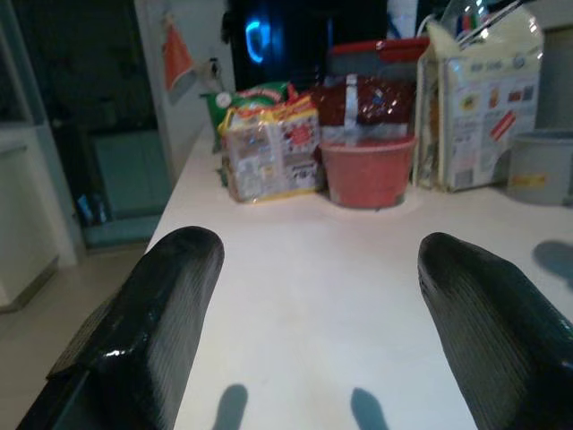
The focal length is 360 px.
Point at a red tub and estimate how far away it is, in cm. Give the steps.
Position in the image: (367, 172)
Endpoints: (327, 176), (409, 171)
Size in the image = √((409 - 327)² + (176 - 171)²) = 82 px
True size ≈ 10.5 cm
Distance from the camera = focal length · true size / size in the image = 360 · 10.5 / 82 = 46.1 cm
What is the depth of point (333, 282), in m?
0.32
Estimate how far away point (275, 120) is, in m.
0.52
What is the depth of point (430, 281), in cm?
9.3
